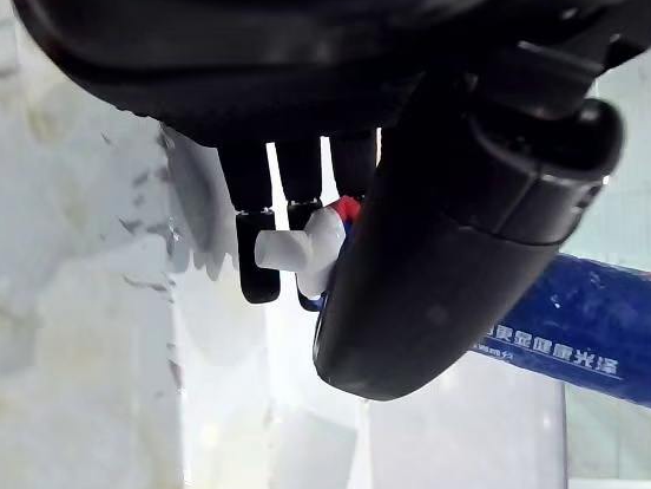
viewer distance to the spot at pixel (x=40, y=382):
11.6 cm
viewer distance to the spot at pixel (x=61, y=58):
5.1 cm
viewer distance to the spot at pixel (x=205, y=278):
12.8 cm
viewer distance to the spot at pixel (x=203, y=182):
12.8 cm
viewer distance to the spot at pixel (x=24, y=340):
11.8 cm
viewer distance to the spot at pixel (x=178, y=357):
11.2 cm
